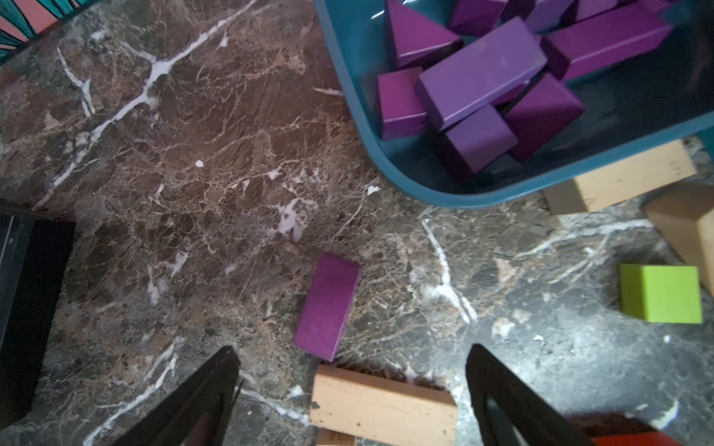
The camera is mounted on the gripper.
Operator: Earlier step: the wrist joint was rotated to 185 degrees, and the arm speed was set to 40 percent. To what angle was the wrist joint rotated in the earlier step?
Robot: 185 degrees
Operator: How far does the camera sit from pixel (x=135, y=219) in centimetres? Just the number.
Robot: 19.8
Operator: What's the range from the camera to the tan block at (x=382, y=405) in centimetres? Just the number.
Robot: 15.3
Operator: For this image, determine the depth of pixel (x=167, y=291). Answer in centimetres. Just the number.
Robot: 19.0
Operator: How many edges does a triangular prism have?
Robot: A triangular prism has nine edges.
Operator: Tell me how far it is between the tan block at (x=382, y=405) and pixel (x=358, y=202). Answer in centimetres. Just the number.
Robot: 12.2
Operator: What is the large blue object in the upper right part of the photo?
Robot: It is a bin containing several purple pieces.
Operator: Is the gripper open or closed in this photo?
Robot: The gripper is open.
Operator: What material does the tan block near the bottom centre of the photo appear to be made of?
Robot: It appears to be wood.
